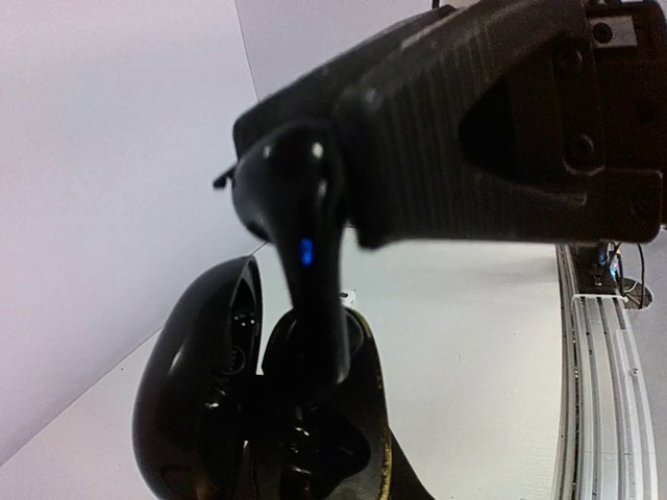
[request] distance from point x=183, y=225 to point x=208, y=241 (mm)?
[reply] about 85 millimeters
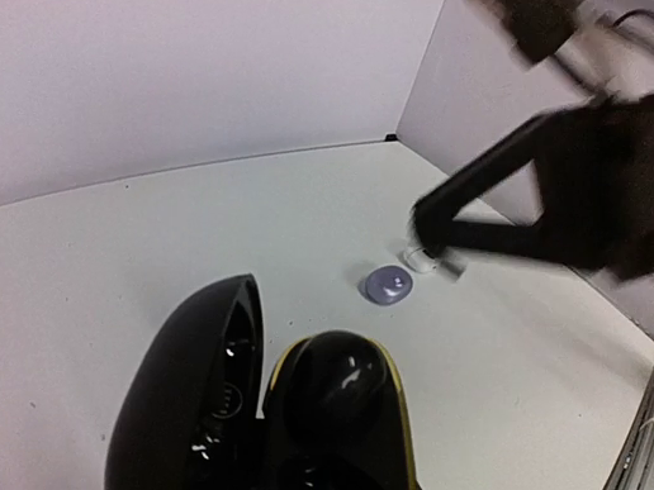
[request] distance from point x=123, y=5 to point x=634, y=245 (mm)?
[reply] about 577 millimeters
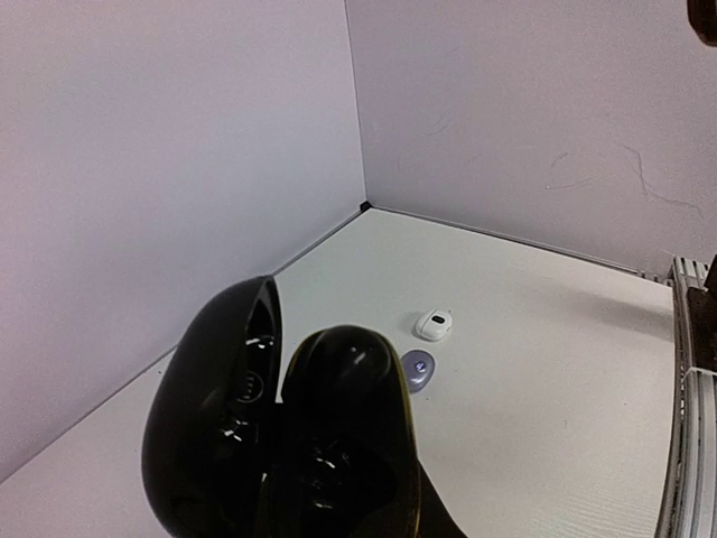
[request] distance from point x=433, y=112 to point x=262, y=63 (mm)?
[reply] about 364 millimeters
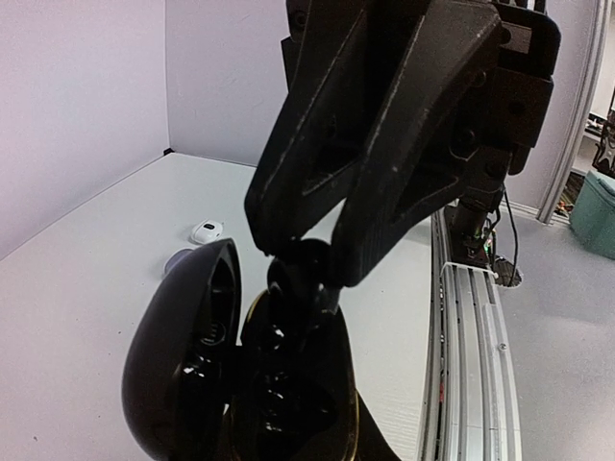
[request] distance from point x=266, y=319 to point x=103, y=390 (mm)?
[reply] about 340 millimeters
